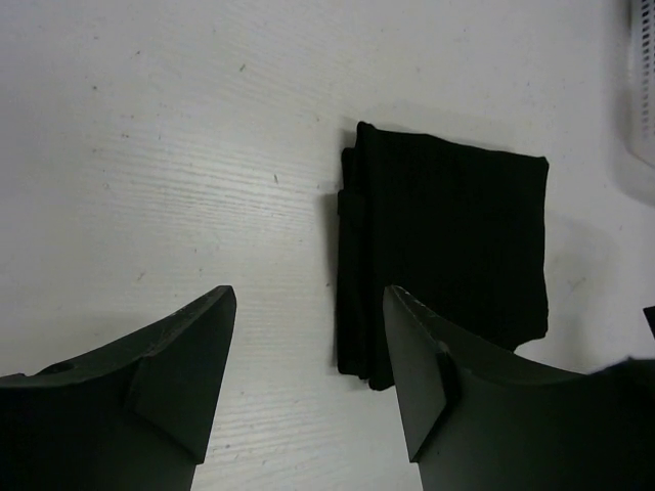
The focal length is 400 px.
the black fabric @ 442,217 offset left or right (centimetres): 10 right
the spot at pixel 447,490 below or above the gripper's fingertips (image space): below
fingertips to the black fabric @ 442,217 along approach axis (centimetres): 12
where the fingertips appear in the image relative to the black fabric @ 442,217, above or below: below
